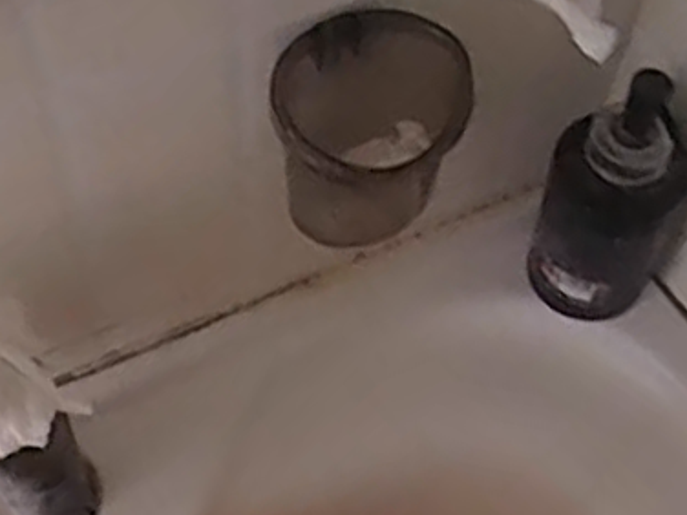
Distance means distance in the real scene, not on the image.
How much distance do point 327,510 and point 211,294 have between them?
15.9 cm

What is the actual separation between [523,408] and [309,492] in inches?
5.81

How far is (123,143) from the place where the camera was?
1.725 ft

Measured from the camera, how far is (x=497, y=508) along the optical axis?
68.8cm

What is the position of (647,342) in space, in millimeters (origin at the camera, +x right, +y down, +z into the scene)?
(200, 56, 717)

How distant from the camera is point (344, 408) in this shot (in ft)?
2.312

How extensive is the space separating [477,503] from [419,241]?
17.2 cm

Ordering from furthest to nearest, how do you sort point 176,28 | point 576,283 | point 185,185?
point 576,283
point 185,185
point 176,28

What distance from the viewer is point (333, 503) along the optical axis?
69.6 centimetres

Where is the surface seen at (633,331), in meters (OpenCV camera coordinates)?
(0.191, 0.049, 0.723)

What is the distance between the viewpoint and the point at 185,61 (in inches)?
19.92

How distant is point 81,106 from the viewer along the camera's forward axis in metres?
0.489

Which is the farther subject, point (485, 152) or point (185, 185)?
point (485, 152)

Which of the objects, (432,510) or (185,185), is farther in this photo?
(432,510)

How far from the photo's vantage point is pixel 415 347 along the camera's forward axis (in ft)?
2.322

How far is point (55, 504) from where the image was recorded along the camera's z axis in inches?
21.97

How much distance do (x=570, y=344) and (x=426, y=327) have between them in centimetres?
9.6

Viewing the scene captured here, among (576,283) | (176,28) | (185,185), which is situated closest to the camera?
(176,28)

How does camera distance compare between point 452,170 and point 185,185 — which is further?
point 452,170

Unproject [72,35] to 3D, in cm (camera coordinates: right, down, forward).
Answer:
(-11.4, -9.3, 45.4)

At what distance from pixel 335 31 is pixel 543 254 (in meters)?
0.231

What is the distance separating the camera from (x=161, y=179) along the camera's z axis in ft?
1.850

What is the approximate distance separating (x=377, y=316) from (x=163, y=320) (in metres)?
0.141
